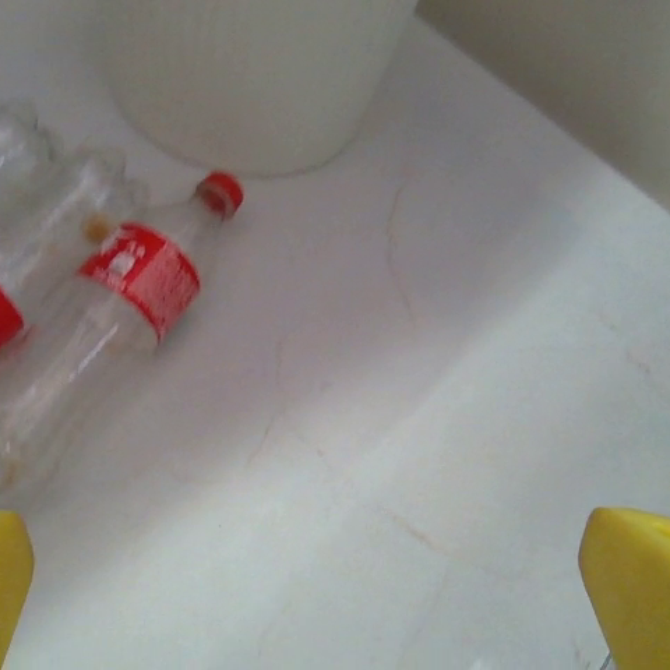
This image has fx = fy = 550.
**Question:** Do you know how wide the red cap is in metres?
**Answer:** 0.030

